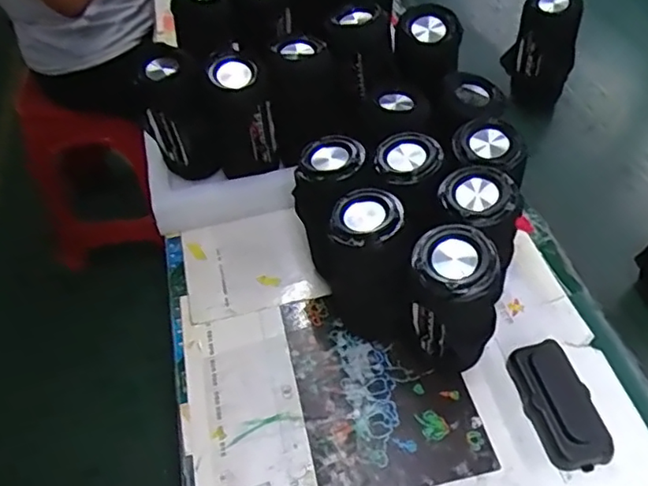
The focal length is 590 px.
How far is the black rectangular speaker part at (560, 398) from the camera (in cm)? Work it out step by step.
Edges: (530, 346), (589, 470)
True size ≈ 11.6 cm
Apparent size = √((589 − 530)² + (470 − 346)²) = 137 px
Distance from the camera = focal length × true size ÷ apparent size = 590 × 11.6 ÷ 137 = 50.0 cm
